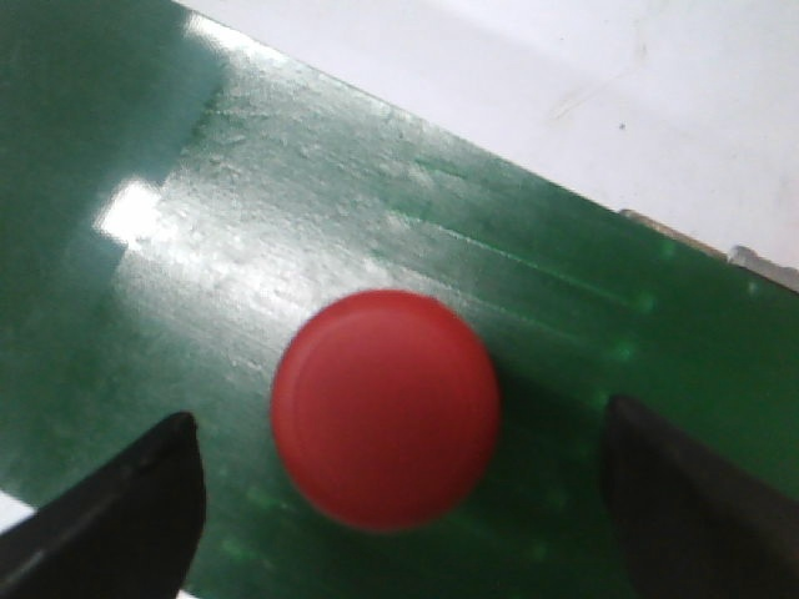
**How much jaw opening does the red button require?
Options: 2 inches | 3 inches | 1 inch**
2 inches

